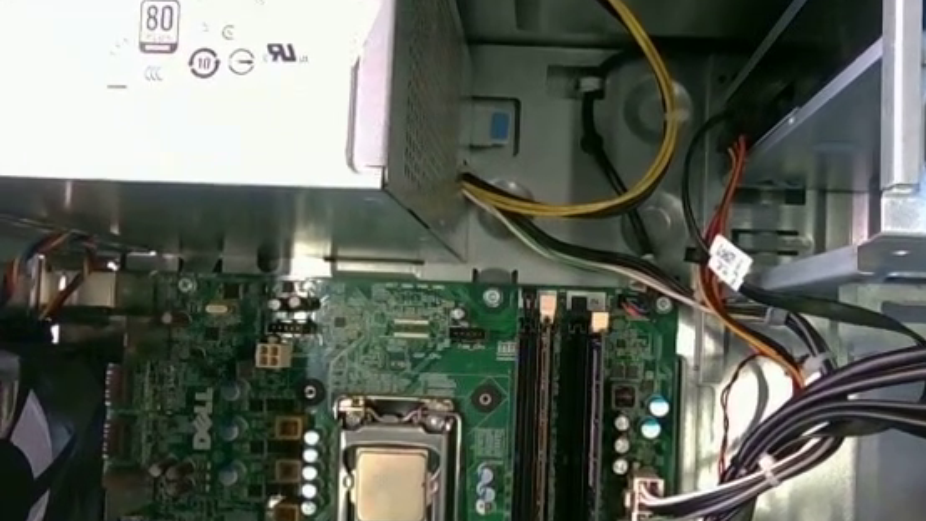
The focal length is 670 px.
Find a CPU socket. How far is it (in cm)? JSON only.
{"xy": [398, 453], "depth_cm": 27.5}
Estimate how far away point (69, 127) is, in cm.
14.4
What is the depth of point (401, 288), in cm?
28.3
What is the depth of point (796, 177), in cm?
26.8
